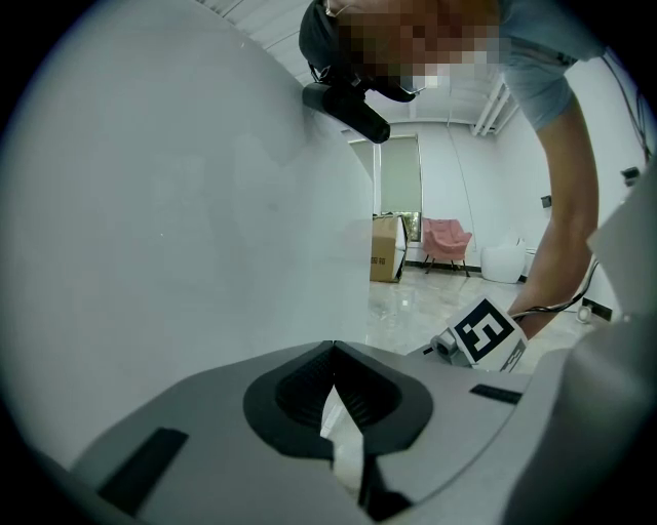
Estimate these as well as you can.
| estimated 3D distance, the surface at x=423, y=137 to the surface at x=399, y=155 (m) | 0.57 |
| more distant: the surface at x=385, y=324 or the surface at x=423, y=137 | surface at x=423, y=137 |
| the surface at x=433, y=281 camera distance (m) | 1.46 |
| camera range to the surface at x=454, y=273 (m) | 1.87 |
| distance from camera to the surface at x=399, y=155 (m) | 2.38 |
